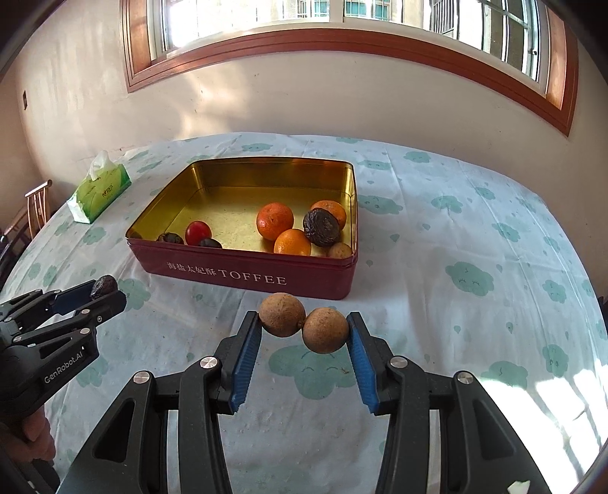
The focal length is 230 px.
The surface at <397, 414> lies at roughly 2 inches from the camera.
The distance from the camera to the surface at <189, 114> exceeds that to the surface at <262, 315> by 20 inches.
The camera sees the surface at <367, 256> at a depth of 9 inches.
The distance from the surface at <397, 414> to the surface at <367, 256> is 8 inches.
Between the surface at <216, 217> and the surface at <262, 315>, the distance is 8 inches.
